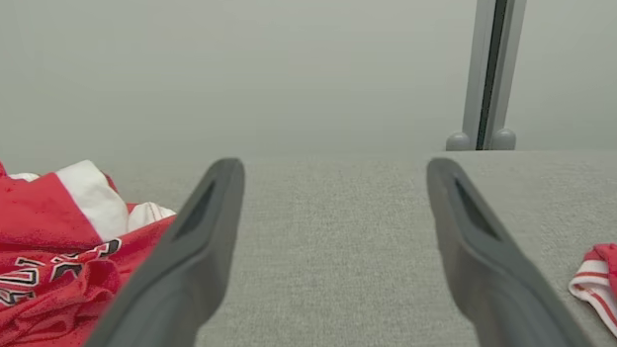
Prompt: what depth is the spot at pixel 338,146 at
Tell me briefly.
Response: Depth: 0.820 m.

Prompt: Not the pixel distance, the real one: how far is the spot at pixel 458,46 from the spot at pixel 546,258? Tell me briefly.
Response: Close to 0.508 m.

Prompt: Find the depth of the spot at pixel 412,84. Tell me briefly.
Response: I'd estimate 0.765 m.

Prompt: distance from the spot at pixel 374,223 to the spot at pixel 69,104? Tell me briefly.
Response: ~0.641 m

